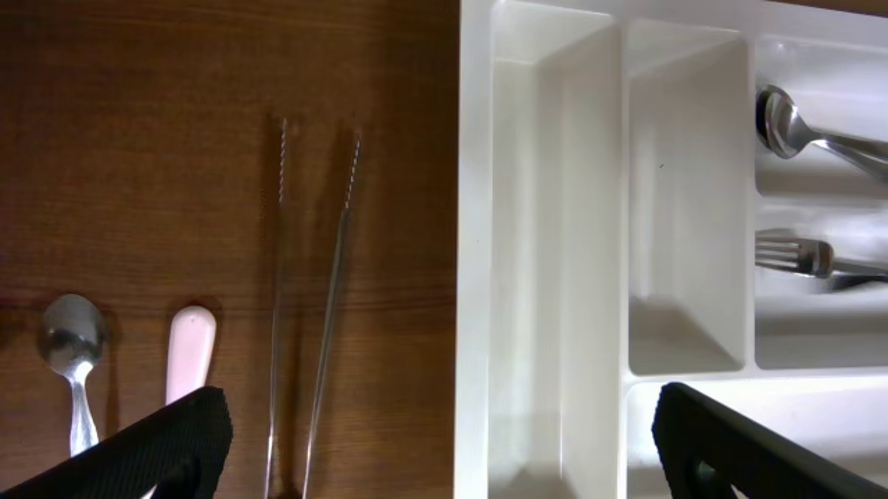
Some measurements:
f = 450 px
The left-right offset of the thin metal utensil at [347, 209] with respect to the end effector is 5.6 centimetres to the left.
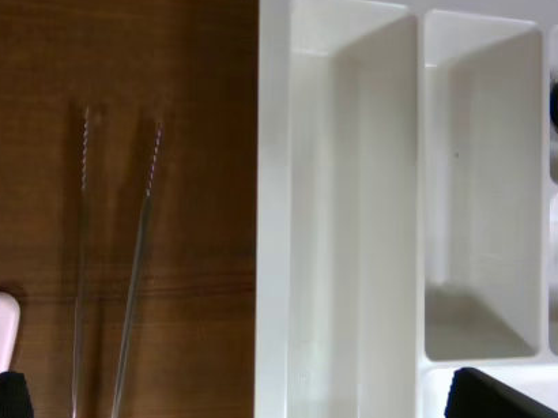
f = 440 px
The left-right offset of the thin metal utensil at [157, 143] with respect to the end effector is 5.0 centimetres to the left.
